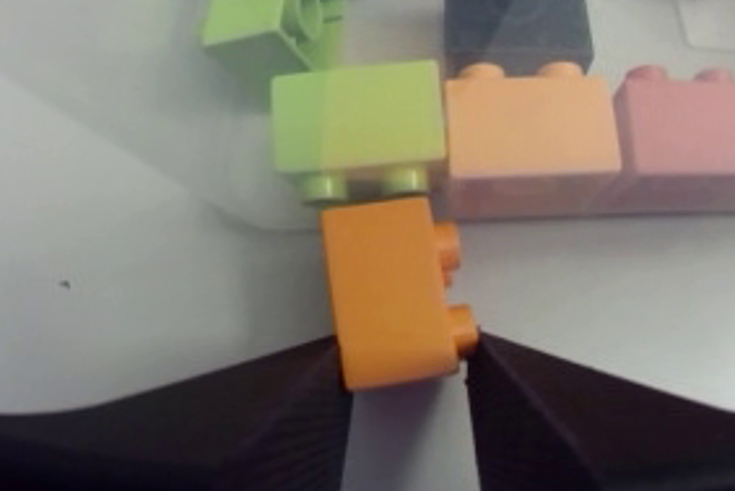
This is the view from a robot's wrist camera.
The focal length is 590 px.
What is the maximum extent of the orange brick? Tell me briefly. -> Around 3.1 cm long.
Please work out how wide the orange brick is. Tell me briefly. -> Looks like 2.0 cm.
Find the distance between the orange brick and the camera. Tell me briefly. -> Looks like 9.8 cm.
